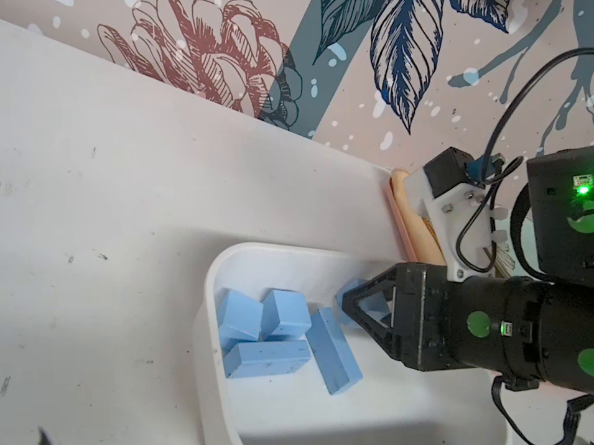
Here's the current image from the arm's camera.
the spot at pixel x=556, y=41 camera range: 0.595 m
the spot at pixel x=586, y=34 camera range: 0.593 m
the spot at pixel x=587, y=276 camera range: 0.222 m
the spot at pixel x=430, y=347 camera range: 0.284 m
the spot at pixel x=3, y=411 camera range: 0.222 m
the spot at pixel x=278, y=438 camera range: 0.299 m
